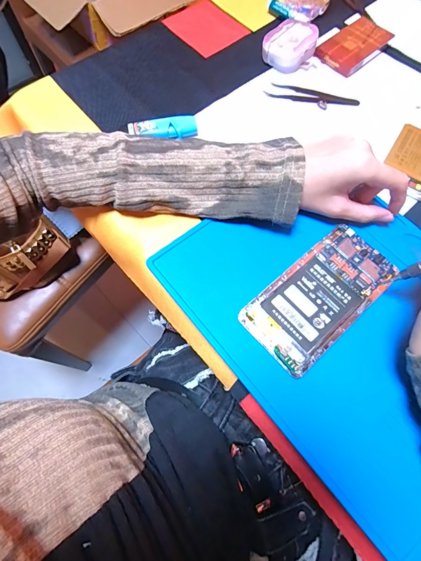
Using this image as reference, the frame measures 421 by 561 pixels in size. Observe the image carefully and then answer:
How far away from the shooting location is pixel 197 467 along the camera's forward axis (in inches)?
10.55

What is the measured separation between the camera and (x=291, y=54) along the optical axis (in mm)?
367

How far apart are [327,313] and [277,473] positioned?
0.547ft

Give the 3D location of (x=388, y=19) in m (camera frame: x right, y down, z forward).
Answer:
(0.273, -0.400, 0.467)

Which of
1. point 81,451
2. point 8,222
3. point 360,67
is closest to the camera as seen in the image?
point 81,451

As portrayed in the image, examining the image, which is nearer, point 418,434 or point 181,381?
point 418,434

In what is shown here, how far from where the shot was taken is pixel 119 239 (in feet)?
0.979

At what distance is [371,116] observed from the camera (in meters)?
0.364

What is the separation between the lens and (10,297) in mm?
568

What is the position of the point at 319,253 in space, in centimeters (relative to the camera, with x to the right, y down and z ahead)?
(10.0, -2.4, 28.0)

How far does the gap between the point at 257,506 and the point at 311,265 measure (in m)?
0.222

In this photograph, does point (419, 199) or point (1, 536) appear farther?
point (419, 199)

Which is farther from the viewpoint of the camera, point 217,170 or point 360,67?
point 360,67

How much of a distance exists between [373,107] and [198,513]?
0.467m

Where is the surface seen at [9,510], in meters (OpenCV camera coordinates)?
(-0.106, 0.121, 0.160)

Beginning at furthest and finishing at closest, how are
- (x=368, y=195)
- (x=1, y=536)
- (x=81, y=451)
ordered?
(x=368, y=195) > (x=81, y=451) > (x=1, y=536)

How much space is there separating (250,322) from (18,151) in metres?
0.246

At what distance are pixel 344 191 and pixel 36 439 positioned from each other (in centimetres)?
30.0

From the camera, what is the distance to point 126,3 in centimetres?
79.9

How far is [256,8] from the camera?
44.7 centimetres

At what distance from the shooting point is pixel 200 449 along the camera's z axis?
10.87 inches

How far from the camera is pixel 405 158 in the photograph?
33.2 cm

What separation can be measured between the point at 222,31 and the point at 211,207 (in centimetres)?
29.8
